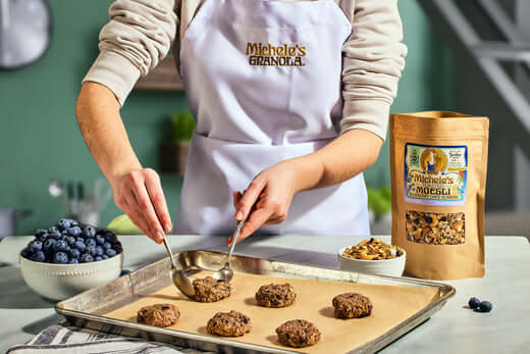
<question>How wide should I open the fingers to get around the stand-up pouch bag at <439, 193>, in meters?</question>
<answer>0.13 meters.</answer>
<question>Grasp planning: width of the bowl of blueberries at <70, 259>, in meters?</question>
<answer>0.14 meters.</answer>
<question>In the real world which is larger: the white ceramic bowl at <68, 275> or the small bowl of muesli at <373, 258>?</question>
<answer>The white ceramic bowl.</answer>
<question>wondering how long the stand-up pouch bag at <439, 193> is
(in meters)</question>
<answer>0.25 meters.</answer>
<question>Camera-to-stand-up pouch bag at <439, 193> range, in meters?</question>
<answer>1.44 meters.</answer>
